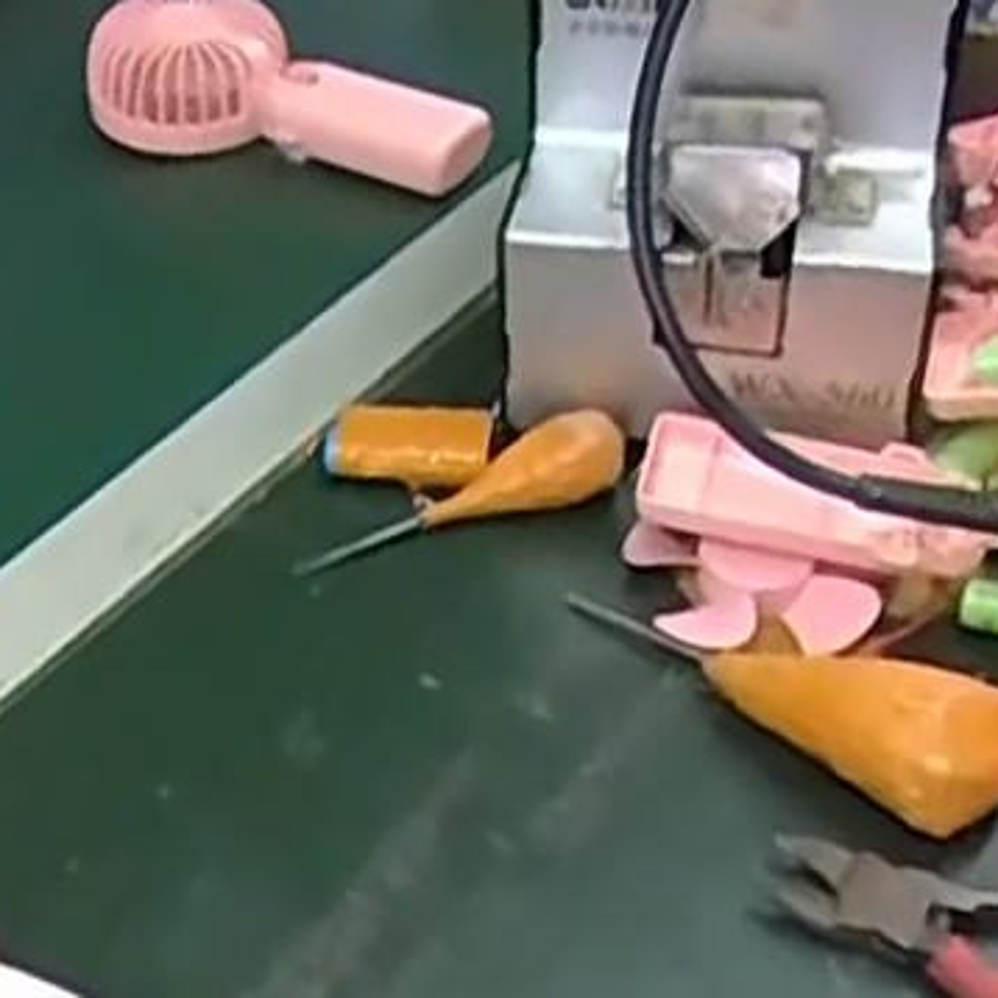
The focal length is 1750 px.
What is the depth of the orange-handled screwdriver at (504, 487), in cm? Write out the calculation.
Opposite edges: (300, 575), (614, 420)
Actual size across the view ~ 11.0 cm
Size in pixels = sqrt((614 - 300)**2 + (575 - 420)**2) = 350 px
Depth = focal length * actual size / size in pixels = 1750 * 11.0 / 350 = 55.0 cm
